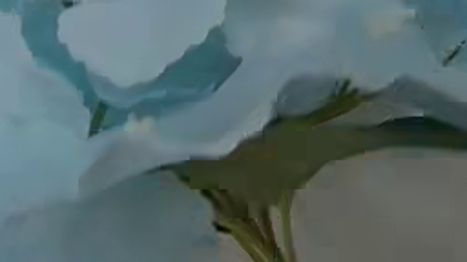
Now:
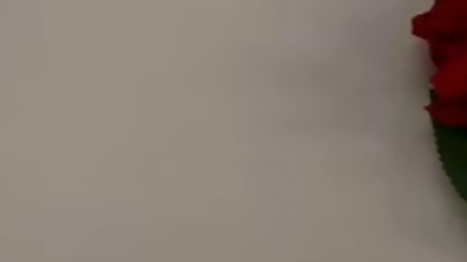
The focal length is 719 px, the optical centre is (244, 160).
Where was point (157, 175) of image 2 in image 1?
out of view
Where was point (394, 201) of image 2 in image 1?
out of view
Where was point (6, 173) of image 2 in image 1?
out of view
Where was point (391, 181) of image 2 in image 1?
out of view
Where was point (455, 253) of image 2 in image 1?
out of view
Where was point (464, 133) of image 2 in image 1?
out of view
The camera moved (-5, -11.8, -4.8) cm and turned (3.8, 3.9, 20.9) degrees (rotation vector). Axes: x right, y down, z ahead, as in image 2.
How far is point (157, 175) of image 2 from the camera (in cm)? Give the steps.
In image 1: out of view, so can't triangulate
Depth by eye ≈ 28.0 cm
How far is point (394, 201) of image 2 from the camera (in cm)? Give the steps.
In image 1: out of view, so can't triangulate
Depth by eye ≈ 27.6 cm
